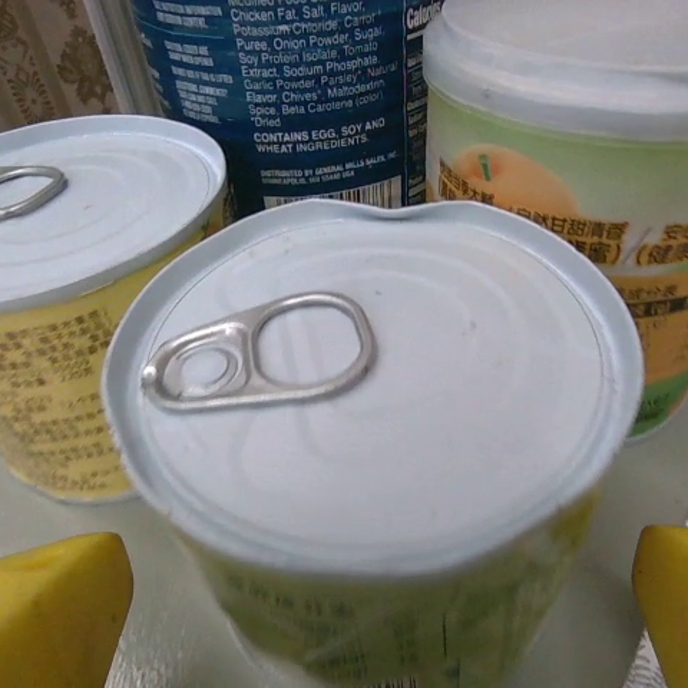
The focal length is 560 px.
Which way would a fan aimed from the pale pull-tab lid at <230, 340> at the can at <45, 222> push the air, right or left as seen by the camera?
left

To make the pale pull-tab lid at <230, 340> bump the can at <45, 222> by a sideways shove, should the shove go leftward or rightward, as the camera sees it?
leftward

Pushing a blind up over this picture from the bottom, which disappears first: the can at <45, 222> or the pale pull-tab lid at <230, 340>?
the pale pull-tab lid

